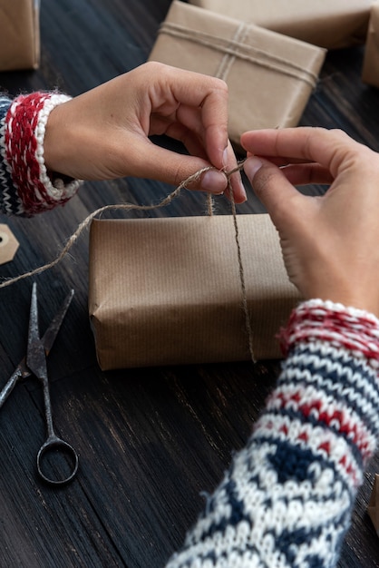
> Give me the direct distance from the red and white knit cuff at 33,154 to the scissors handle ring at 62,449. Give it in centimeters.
Approximately 20.1 cm
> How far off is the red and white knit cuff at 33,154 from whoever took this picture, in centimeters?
Approximately 70.8 cm
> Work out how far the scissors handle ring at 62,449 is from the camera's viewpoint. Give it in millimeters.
Approximately 701 mm
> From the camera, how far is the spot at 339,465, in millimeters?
Approximately 565 mm
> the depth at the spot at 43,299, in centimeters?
Approximately 75.8 cm
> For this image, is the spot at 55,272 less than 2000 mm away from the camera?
Yep
